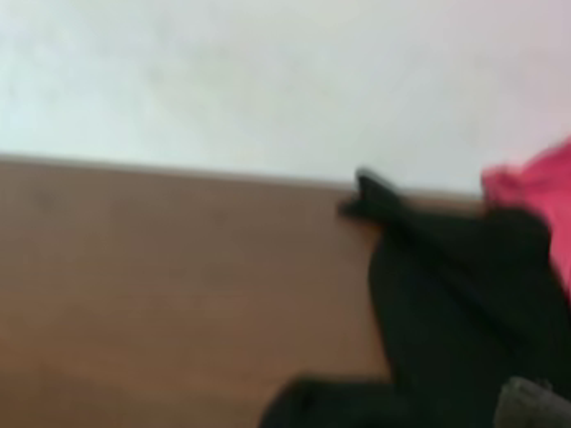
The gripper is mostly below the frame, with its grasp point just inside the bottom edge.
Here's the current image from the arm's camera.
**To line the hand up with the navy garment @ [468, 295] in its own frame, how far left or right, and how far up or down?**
Right 18.2 centimeters / down 14.3 centimeters

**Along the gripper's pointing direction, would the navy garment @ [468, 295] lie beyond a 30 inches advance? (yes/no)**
No

